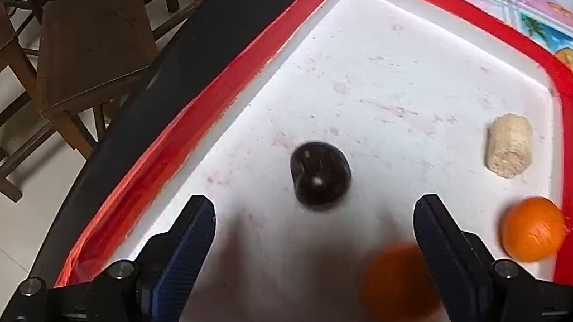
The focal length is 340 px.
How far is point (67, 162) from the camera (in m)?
0.89
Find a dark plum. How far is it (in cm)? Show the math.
Pixel: (320, 174)
Endpoints: (315, 141), (327, 209)
Size in pixels = √((327 - 315)² + (209 - 141)²) = 69 px
Actual size ≈ 3.0 cm
Depth = focal length · actual size / size in pixels = 340 · 3.0 / 69 = 14.8 cm
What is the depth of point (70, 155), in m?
0.90
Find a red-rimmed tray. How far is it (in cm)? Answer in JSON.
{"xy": [568, 100], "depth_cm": 21.2}
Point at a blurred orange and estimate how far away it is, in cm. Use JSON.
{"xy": [401, 286], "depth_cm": 11.2}
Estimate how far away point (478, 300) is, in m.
0.07
